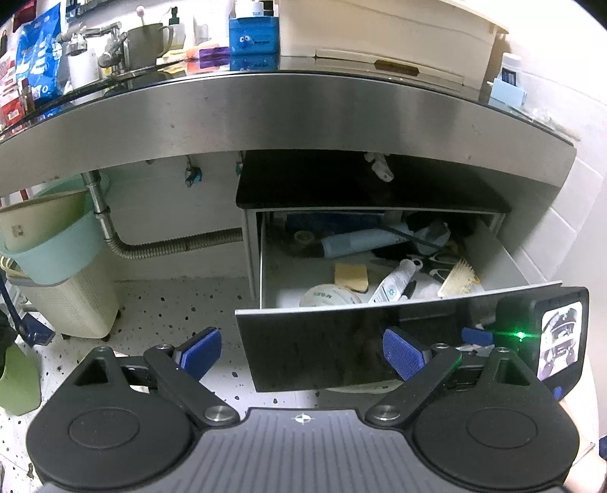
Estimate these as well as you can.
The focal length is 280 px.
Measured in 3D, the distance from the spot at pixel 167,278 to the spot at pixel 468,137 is one hundred fourteen centimetres.
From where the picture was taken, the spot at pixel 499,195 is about forty-four centimetres away.
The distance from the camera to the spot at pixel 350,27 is thirty-two centimetres.
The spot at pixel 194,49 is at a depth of forty centimetres.
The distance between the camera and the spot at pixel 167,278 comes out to one hundred eight centimetres.
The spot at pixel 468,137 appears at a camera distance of twenty-four centimetres.
